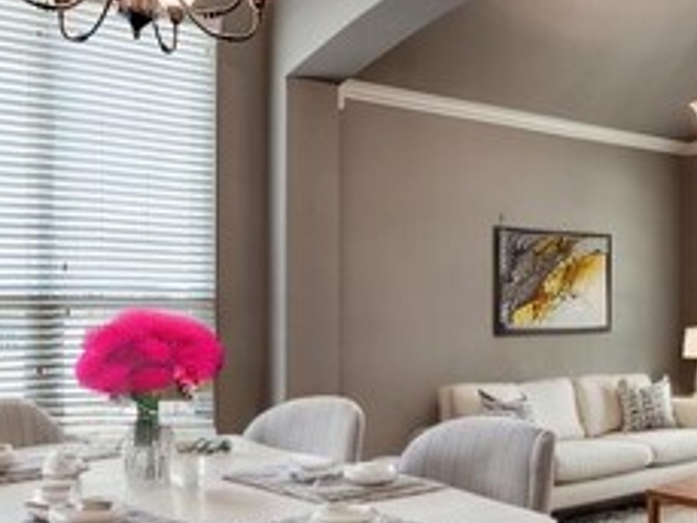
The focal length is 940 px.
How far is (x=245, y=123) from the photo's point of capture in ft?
15.5

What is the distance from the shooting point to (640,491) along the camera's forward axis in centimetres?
556

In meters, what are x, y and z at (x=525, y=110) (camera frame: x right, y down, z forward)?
(1.20, -1.01, 6.50)

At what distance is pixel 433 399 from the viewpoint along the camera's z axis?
19.4 feet

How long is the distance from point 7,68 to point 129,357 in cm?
223

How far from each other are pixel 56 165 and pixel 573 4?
10.7 ft

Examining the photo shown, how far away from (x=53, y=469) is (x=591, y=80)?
512 centimetres

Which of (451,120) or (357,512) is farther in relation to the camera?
(451,120)

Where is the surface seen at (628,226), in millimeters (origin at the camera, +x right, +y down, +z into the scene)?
(2155, -258, 7341)

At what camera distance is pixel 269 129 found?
15.7ft

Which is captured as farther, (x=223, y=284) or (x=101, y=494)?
(x=223, y=284)

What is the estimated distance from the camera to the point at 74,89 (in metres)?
4.21

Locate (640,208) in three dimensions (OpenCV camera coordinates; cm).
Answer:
(228, -41, 746)

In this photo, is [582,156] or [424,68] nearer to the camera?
[424,68]

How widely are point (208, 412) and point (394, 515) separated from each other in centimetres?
253

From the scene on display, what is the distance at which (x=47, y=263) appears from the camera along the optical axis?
13.5 feet

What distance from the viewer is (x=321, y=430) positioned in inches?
129

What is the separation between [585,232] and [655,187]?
1.03 meters

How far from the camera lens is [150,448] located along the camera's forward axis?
248 centimetres

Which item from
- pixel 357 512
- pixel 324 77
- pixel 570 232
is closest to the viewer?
pixel 357 512

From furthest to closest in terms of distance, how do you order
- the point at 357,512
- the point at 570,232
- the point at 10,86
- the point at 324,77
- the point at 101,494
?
the point at 570,232
the point at 324,77
the point at 10,86
the point at 101,494
the point at 357,512

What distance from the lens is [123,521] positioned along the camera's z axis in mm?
1958

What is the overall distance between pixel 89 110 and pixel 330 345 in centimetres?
163
